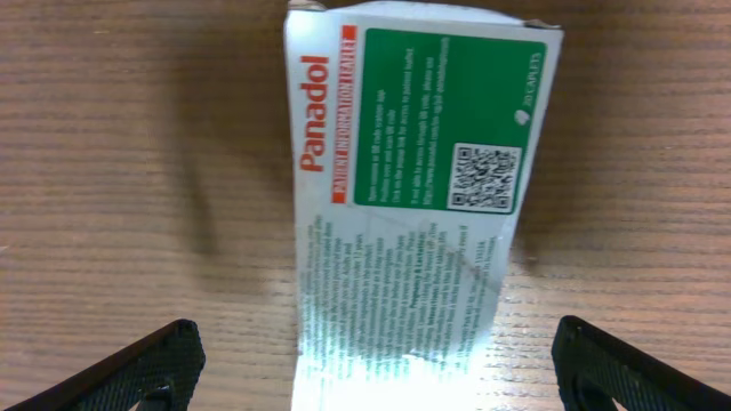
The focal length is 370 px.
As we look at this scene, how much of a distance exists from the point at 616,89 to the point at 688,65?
1.8cm

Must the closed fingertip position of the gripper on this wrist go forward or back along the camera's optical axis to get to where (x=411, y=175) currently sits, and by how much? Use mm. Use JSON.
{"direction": "back", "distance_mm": 21}

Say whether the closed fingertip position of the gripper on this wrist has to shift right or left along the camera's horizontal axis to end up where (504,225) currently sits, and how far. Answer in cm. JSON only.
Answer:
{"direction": "right", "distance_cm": 2.9}

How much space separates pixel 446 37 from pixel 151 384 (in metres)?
0.091

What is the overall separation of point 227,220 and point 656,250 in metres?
0.128

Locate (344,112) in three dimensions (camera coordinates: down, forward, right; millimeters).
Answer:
(-18, 72, -5)

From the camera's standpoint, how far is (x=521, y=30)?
0.225 feet

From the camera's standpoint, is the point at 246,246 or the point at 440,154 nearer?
the point at 440,154

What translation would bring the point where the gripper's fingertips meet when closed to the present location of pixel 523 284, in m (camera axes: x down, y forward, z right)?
(-0.010, 0.018, 0.049)

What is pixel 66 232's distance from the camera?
116mm

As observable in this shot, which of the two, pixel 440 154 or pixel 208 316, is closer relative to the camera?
pixel 440 154

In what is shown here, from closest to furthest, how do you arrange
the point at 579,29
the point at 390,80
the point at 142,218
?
the point at 390,80, the point at 579,29, the point at 142,218

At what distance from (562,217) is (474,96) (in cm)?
5.6

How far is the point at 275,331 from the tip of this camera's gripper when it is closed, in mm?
41

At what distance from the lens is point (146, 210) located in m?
0.113

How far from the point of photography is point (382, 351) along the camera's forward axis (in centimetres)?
8.6

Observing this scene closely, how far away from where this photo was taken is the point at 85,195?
4.43 inches

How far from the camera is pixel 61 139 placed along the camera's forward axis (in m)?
0.108

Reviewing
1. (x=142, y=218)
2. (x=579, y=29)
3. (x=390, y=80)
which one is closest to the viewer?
(x=390, y=80)

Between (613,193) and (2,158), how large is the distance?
7.09 inches

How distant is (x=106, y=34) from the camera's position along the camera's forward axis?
99mm

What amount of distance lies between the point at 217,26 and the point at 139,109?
3.3 cm

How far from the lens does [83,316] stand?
12.5 cm

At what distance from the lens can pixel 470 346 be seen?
0.087 metres

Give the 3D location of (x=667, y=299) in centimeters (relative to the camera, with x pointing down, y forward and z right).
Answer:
(2.9, 11.2, 9.2)

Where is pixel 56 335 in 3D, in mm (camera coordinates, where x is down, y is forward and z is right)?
(45, 128, -109)

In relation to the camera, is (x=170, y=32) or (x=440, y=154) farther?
(x=170, y=32)
